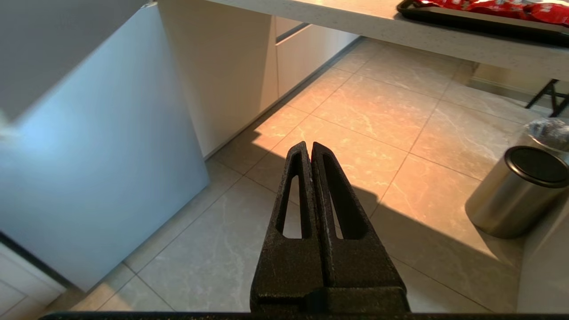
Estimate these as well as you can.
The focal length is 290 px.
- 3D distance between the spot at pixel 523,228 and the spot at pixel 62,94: 1621 millimetres
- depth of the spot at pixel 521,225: 1118 millimetres
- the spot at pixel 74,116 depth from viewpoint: 752 millimetres
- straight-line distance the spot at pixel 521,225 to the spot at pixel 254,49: 1350 millimetres
